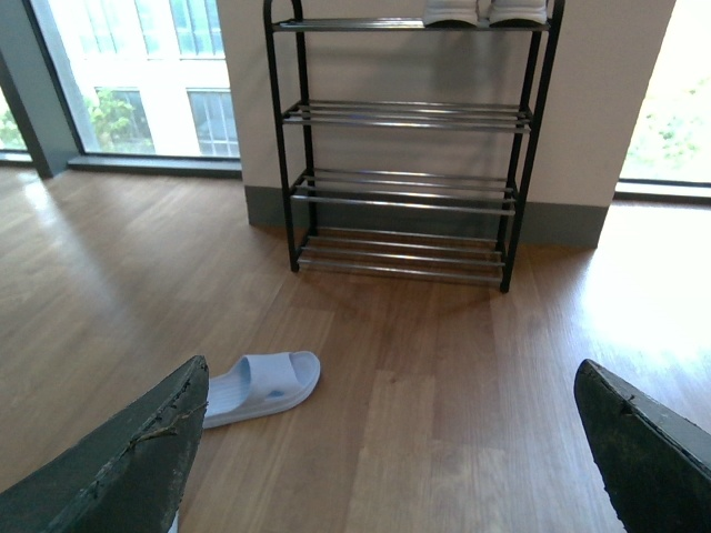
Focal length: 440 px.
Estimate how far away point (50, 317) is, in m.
0.937
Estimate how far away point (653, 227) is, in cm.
128.1
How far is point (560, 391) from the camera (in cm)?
75.4
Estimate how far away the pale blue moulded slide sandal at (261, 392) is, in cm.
76.8
